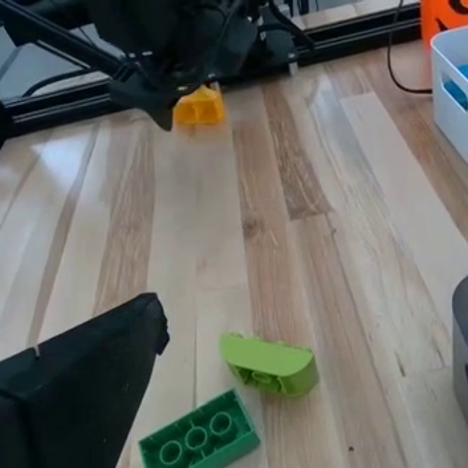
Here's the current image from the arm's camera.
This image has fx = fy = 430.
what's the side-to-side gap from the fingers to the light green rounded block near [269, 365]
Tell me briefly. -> Probably 1.7 centimeters left.
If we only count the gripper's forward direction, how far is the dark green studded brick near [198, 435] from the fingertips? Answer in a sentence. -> It's 10.2 centimeters.
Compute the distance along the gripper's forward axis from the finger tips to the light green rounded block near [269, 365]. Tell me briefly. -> Roughly 12.5 centimeters ahead of the tips.
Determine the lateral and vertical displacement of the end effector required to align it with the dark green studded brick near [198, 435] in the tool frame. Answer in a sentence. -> Slide 5.9 centimeters left and 14.1 centimeters down.
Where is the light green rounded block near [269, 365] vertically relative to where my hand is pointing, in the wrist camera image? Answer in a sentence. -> Moving 10.8 centimeters down aligns it.
